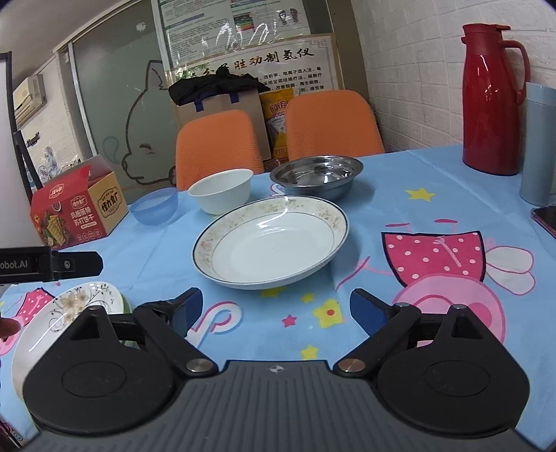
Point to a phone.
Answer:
[545, 215]

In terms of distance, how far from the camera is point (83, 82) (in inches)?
47.30

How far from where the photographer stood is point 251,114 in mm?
1178

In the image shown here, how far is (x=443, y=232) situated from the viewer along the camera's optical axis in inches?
10.32

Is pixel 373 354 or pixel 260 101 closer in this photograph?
pixel 373 354

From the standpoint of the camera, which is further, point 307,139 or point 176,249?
point 307,139

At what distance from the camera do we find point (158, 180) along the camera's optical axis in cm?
158.6

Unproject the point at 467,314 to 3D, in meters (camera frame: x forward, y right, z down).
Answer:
(0.072, 0.069, 0.032)

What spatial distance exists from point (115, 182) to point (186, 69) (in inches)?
41.68

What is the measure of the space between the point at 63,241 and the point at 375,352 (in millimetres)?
653

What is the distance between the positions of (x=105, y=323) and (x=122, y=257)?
35.9cm

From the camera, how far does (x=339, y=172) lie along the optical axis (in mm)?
412

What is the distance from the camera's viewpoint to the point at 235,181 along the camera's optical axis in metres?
0.474

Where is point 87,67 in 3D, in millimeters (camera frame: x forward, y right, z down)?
(1154, -1299, -1079)

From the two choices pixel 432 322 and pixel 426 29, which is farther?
pixel 426 29

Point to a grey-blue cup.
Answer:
(538, 146)

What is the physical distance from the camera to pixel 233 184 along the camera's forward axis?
0.478 m

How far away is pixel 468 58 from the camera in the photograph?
31.7cm

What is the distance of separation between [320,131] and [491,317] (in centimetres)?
90.3
